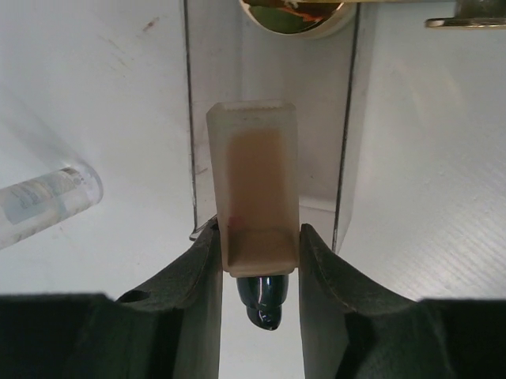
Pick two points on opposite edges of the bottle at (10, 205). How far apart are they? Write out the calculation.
Real size ~ 3.9 cm
Endpoints: (4, 188), (23, 238)
Apparent size = sqrt((23 - 4)**2 + (238 - 188)**2) = 53 px
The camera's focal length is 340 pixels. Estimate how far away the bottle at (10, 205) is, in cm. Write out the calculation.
Distance from the camera = focal length * real size / apparent size = 340 * 3.9 / 53 = 25.0 cm
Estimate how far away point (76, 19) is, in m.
0.248
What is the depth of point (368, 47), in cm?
18.4
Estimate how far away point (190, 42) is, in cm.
22.1
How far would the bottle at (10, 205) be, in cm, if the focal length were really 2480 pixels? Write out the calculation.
Distance from the camera = focal length * real size / apparent size = 2480 * 3.9 / 53 = 182.5 cm
